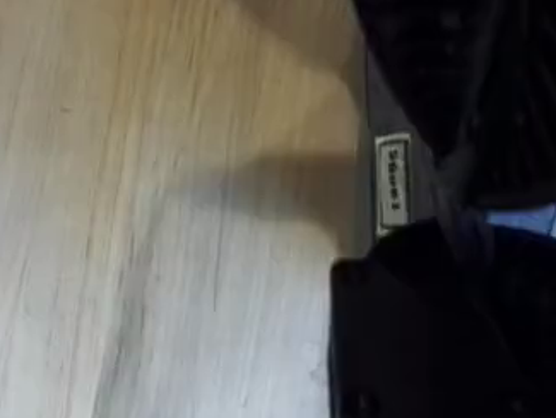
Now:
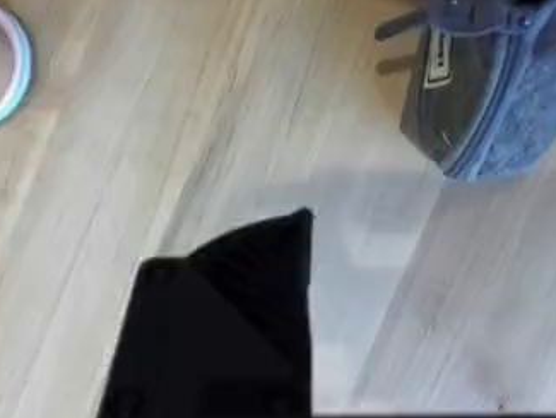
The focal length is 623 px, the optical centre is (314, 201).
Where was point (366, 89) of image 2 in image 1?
[301, 232]
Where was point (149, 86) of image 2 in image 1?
[26, 275]
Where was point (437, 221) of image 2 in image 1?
hidden
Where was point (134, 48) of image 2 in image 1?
out of view
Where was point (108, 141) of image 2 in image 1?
out of view
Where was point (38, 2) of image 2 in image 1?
out of view
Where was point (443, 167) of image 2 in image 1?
moved
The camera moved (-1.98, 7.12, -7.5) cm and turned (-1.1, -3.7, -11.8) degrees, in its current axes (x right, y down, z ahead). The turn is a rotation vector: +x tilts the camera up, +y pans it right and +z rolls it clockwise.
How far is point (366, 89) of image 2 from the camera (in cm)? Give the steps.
Same point in image 1: (301, 232)
Lens distortion: small
With the camera's turn undone = (301, 232) rotated by (1.1, 3.7, 11.8) degrees = (336, 221)
Disparity in y = 221 - 89 = 132 px
Pixels from centre = 221 - 201 = 20 px
Depth = (focal length · move down - pixels from centre · move ahead) / disparity = (623 · 7.12 - 20 · (-7.5)) / 132 = (4435.76 - (-150)) / 132 = 4585.76 / 132 = 34.7 cm
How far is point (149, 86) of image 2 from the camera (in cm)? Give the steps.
Same point in image 1: (26, 275)
Lens distortion: small
With the camera's turn undone = (26, 275) rotated by (1.1, 3.7, 11.8) degrees = (66, 206)
Disparity in y = 206 - 86 = 120 px
Pixels from centre = 206 - 201 = 5 px
Depth = (focal length · move down - pixels from centre · move ahead) / disparity = (623 · 7.12 - 5 · (-7.5)) / 120 = (4435.76 - (-37.5)) / 120 = 4473.26 / 120 = 37.3 cm
